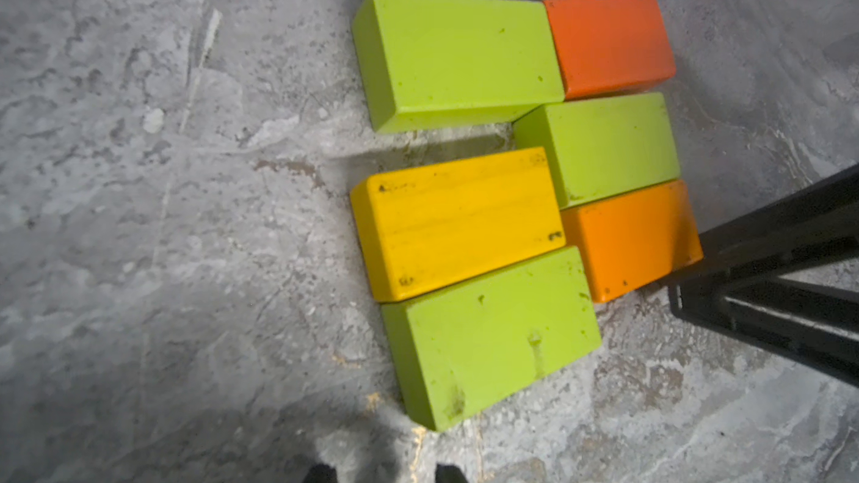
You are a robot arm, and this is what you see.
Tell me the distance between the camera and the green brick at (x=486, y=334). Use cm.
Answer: 10.1 cm
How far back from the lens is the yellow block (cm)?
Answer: 10.1 cm
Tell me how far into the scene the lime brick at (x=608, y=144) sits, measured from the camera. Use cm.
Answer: 12.6 cm
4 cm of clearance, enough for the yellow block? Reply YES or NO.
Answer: YES
